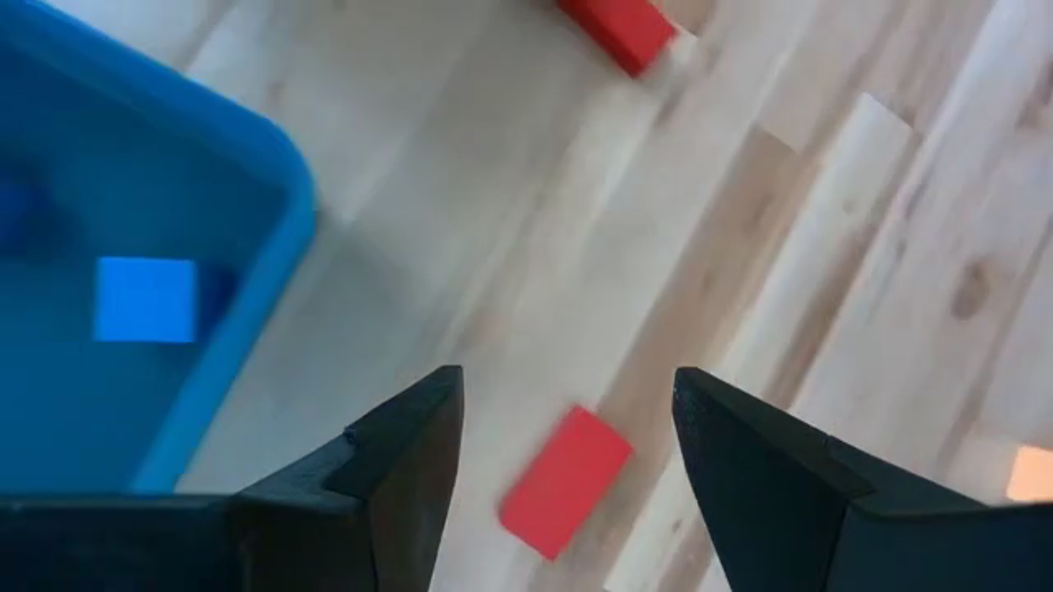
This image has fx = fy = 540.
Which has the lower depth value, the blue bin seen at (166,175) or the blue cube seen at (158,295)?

The blue cube.

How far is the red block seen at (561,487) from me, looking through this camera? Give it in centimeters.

22.6 centimeters.

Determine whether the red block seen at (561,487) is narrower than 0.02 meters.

No.

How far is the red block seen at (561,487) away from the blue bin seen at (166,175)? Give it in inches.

8.1 inches.

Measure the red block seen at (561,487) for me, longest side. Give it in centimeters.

5.8 centimeters.

